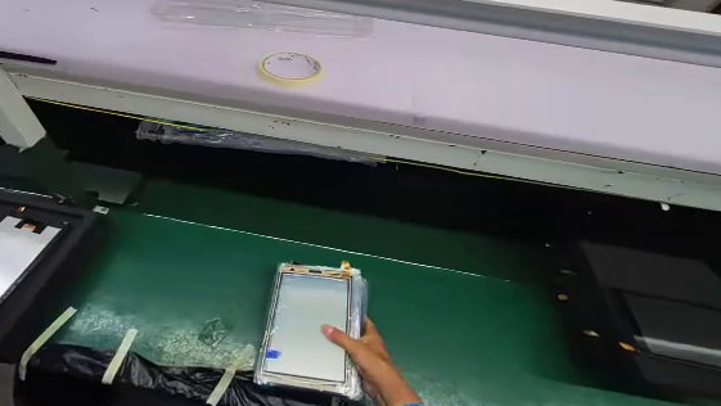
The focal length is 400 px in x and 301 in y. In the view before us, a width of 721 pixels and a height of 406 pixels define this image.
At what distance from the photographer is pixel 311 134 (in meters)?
0.48

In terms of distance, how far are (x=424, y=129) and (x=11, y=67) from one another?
535mm

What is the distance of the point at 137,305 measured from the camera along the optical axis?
743mm

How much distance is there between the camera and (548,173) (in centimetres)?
53.3

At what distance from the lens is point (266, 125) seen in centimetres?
46.6

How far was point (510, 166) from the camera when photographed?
523mm

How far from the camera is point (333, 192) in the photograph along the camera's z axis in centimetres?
110.0

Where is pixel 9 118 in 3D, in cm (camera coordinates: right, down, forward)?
(-47.3, -13.9, 44.1)

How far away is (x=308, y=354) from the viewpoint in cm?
66.8

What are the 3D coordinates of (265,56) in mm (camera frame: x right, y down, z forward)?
(-133, -274, 516)

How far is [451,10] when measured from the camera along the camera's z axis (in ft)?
0.79

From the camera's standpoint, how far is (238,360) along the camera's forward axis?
742mm

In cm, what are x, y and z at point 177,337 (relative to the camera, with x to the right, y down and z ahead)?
(-31.8, 29.8, 72.6)
